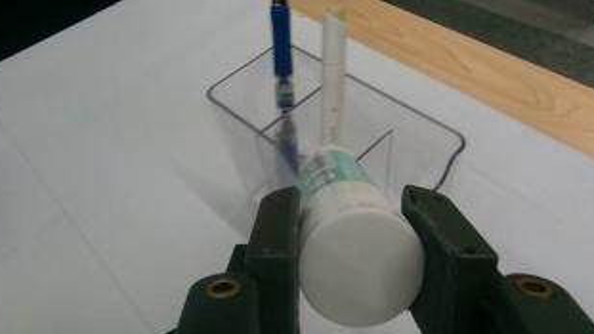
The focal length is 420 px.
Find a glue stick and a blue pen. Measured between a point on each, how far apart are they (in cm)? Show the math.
Glue stick: pixel (361, 258), depth ≈ 8.5 cm
Blue pen: pixel (279, 10), depth ≈ 22.9 cm
Offset in the image plane ≈ 12.0 cm
Depth offset = 22.9 − 8.5 = 14.4 cm
Distance = √(offset in the image plane² + depth offset²) = √(12.0² + 14.4²) = 18.7 cm
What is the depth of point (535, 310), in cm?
6.4
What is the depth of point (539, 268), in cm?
25.8
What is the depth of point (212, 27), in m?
0.447
